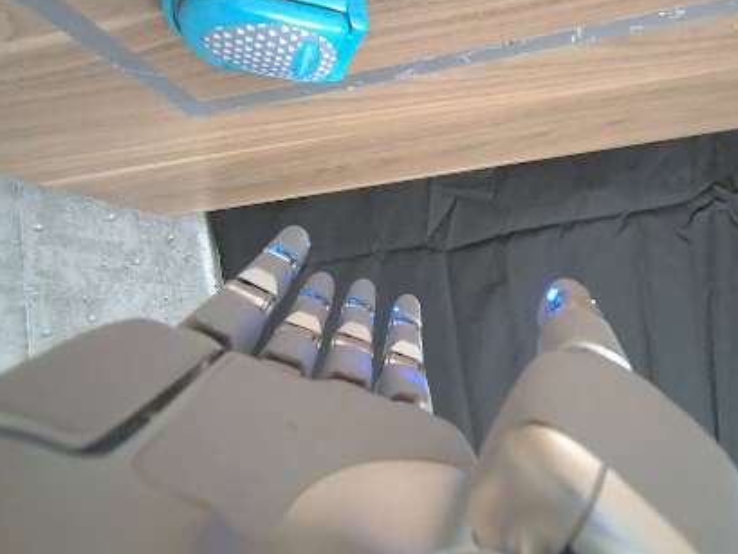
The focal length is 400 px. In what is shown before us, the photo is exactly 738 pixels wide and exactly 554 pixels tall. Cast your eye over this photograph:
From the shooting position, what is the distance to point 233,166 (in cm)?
43.6

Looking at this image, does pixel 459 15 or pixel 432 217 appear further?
pixel 432 217

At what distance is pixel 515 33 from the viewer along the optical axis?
246 mm

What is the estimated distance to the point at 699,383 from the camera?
1.814 ft

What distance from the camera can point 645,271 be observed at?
0.55 m

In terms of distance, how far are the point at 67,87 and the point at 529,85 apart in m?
0.32

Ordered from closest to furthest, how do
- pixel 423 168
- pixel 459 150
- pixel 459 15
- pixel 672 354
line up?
pixel 459 15 → pixel 459 150 → pixel 423 168 → pixel 672 354

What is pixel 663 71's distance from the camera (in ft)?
0.99

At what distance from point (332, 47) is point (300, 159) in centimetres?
23.4

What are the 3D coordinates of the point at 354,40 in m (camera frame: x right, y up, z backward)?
(-0.006, 0.108, -0.203)

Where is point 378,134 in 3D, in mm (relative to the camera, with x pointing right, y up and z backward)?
(11, 124, -381)

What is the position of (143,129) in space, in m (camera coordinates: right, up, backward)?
(-0.173, 0.107, -0.341)

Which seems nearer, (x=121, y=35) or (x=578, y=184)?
(x=121, y=35)

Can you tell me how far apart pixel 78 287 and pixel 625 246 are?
2.312 ft

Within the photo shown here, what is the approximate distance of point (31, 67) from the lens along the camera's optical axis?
10.21 inches

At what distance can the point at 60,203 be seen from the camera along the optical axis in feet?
1.55

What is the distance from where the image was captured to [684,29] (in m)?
0.25

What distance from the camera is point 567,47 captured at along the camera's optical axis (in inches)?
10.39

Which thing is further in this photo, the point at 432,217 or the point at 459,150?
the point at 432,217

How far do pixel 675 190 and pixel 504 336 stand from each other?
318 millimetres

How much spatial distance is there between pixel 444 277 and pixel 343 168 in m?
0.24

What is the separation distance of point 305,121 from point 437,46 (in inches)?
5.25

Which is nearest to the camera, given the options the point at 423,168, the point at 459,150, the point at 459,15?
the point at 459,15
